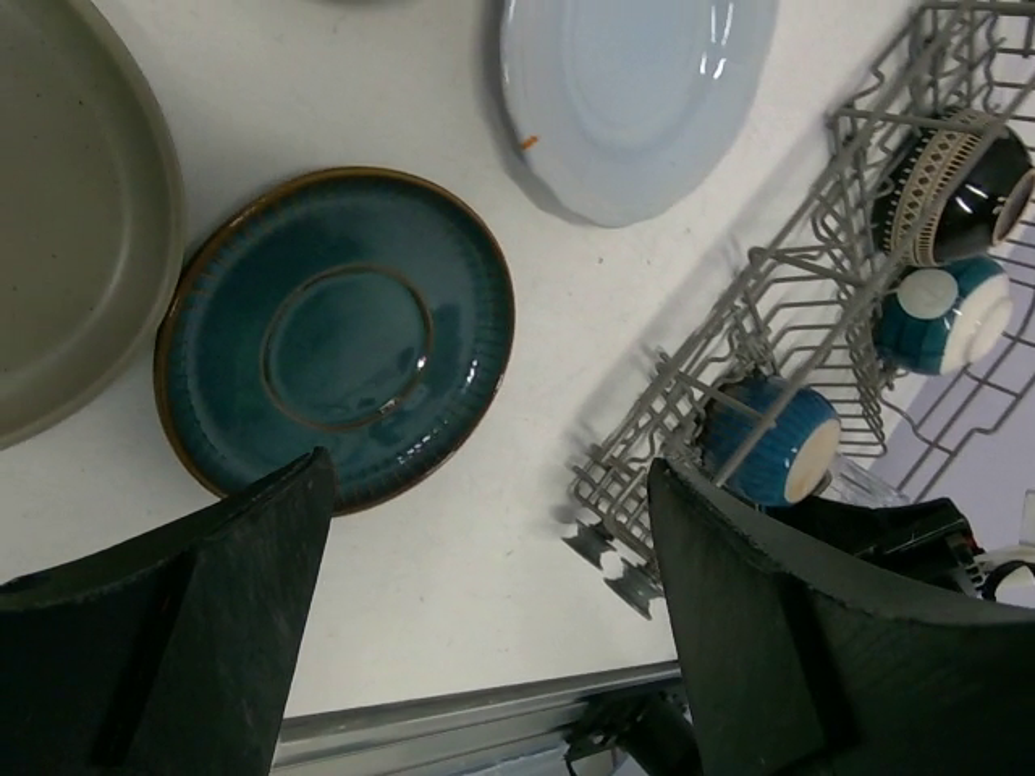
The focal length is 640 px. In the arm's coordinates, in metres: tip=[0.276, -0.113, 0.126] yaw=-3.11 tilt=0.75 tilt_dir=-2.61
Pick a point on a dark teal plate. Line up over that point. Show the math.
Dark teal plate: pixel (340, 322)
Spot straight below the gripper: (303, 312)
Offset right in the image ≈ 0.013 m
Offset up in the image ≈ -0.008 m
Image right, in the arm's axes = (cos(yaw), sin(yaw)) = (cos(-3.11), sin(-3.11)) = (-1.000, -0.032)
Image up, in the arm's axes = (-sin(yaw), cos(yaw)) = (0.032, -1.000)
Move = offset right × image right + offset up × image up = 0.013 × (-1.000, -0.032) + (-0.008) × (0.032, -1.000) = (-0.013, 0.008) m
Goal = tip + move = (0.276, -0.113) + (-0.013, 0.008) = (0.263, -0.105) m
Length of the move = √((-0.013)² + 0.008²) = 0.015 m
Lined up before moving (within 0.02 m)? 0.015 < 0.02, so yes
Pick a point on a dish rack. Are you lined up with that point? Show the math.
Dish rack: pixel (793, 319)
Spot straight below the gripper: (303, 312)
Offset right in the image ≈ 0.353 m
Offset up in the image ≈ -0.101 m
Image right, in the arm's axes = (cos(yaw), sin(yaw)) = (cos(-3.11), sin(-3.11)) = (-1.000, -0.032)
Image up, in the arm's axes = (-sin(yaw), cos(yaw)) = (0.032, -1.000)
Move = offset right × image right + offset up × image up = 0.353 × (-1.000, -0.032) + (-0.101) × (0.032, -1.000) = (-0.356, 0.090) m
Goal = tip + move = (0.276, -0.113) + (-0.356, 0.090) = (-0.080, -0.023) m
Length of the move = √((-0.356)² + 0.090²) = 0.367 m
Lined up (within 0.02 m)? 0.367 ≥ 0.02, so no
